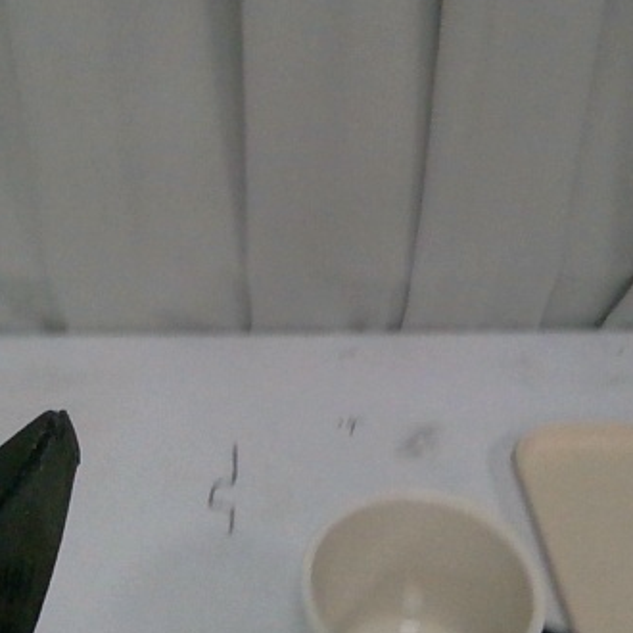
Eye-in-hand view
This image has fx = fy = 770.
Q1. How does the arm need to move the fingertips, in the gripper frame, to reach the mug at pixel <424, 601>? Report lengths in cm.
A1. 5.3 centimeters right, 27.0 centimeters down, 16.6 centimeters forward

